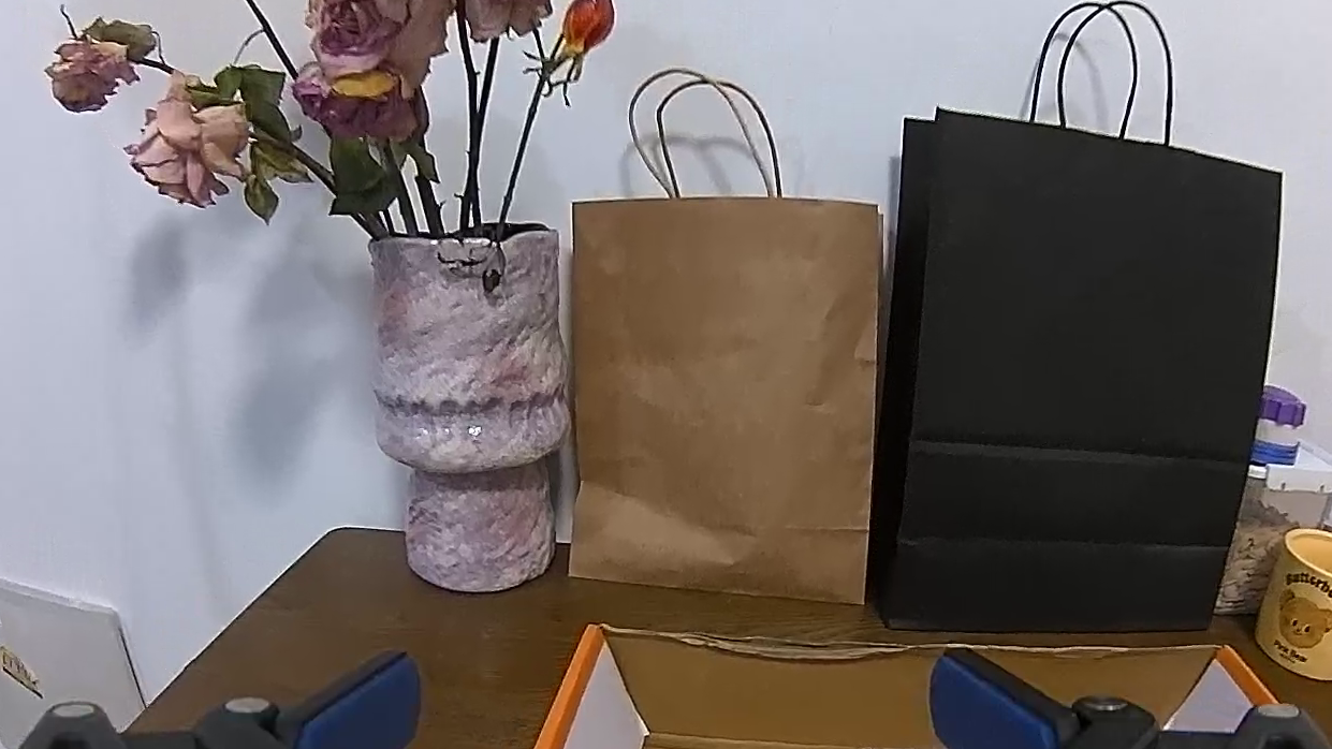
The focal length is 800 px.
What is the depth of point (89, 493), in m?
0.689
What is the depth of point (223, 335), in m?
0.618
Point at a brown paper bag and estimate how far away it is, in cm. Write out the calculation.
Location: (726, 321)
Opposite edges: (573, 328), (875, 340)
Size in pixels = √((875 − 573)² + (340 − 328)²) = 302 px
Physical size ≈ 20.4 cm
Distance = focal length × physical size / size in pixels = 800 × 20.4 / 302 = 54.0 cm
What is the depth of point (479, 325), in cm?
46.7
